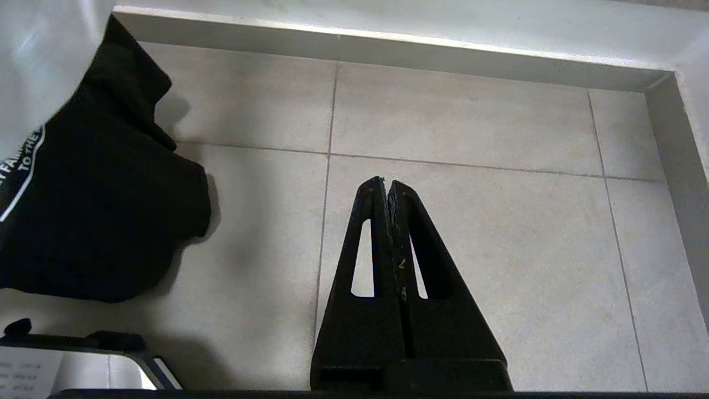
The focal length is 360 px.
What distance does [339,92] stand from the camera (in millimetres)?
774

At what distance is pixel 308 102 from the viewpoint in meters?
0.762

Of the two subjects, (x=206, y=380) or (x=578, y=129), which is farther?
(x=578, y=129)

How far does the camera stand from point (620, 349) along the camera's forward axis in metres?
0.643

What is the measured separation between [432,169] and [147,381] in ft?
1.889

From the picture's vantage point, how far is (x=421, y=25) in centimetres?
71.0

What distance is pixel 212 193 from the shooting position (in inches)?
26.88

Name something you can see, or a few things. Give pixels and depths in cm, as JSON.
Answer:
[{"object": "garment", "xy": [100, 210], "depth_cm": 38.5}]

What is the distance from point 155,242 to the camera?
508 millimetres

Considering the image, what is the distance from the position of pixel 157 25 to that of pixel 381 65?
47.4 cm

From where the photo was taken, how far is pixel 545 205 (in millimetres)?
719

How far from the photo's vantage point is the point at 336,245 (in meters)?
0.661

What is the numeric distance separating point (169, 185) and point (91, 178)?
12.7 cm

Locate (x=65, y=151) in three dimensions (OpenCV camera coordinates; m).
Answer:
(-0.273, -0.048, 0.329)

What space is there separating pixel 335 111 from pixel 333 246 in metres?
0.290

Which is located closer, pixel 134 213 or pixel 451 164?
pixel 134 213

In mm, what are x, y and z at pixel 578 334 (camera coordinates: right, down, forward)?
(401, 239, 645)
